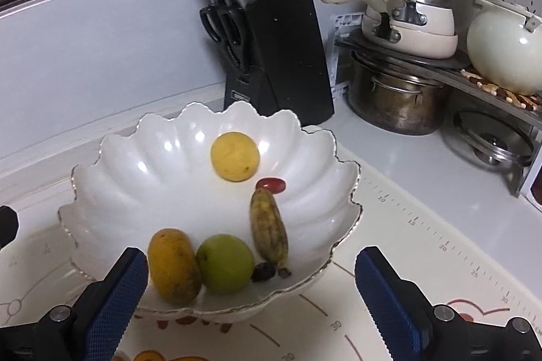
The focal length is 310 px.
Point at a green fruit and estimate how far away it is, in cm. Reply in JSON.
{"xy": [226, 260], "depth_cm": 22.4}
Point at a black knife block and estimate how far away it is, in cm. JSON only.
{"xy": [289, 75], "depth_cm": 39.2}
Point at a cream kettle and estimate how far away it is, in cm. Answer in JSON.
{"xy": [494, 37], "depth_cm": 30.4}
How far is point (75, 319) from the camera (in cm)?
6.8
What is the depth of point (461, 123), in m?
0.404
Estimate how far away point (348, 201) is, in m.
0.261
